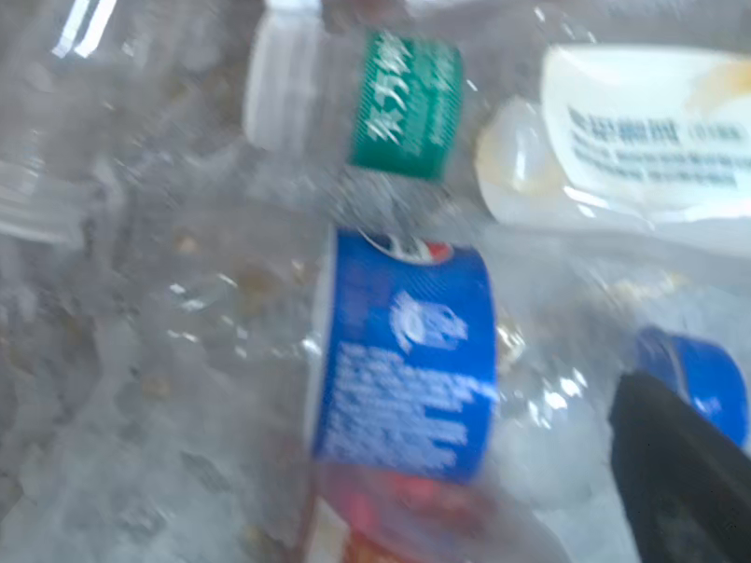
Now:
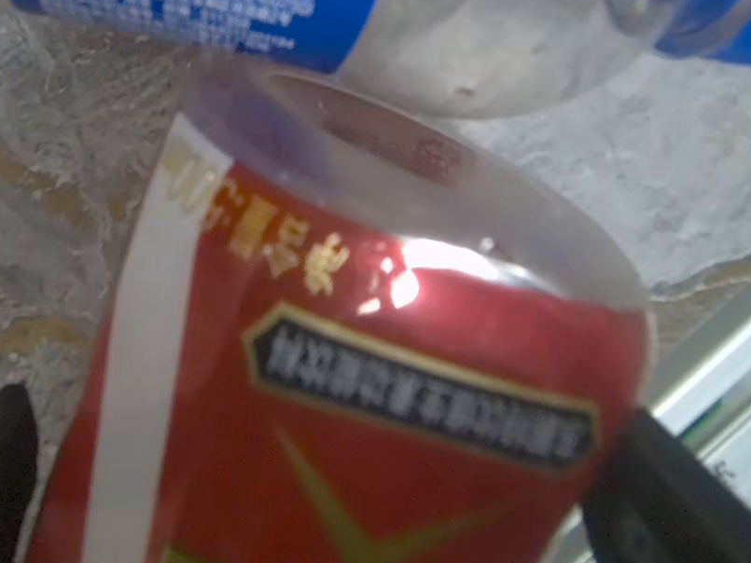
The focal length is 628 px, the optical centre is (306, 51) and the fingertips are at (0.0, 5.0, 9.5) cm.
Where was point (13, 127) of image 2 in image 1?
[260, 506]
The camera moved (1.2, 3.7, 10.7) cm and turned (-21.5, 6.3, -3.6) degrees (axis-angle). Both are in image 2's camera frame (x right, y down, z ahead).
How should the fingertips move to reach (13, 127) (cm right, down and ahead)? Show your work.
Same point in image 1: (260, 506)
Lens distortion: small
Without the rotation = (260, 506) rotated by (21.5, -6.3, 3.6) degrees = (185, 211)
Shift in x = 185 - 13 = 172 px
Pixels from centre = 185 - 306 = -121 px
Depth = (focal length · move right - pixels from centre · move ahead) / shift = (628 · 1.2 - (-121) · 10.7) / 172 = (753.6 - (-1294.7)) / 172 = 2048.3 / 172 = 11.9 cm
Right of the camera = (x - centre x) · depth / focal length = (13 - 306) · 11.9 / 628 = -5.6 cm
Down from the camera = (y - centre y) · depth / focal length = (127 - 51) · 11.9 / 628 = 1.4 cm
Offset = (right, down, depth) - fingertips = (-5.6, 1.4, 11.9) - (0.0, 5.0, 9.5) = (-5.6, -3.6, 2.4) cm
Between the fingers? no
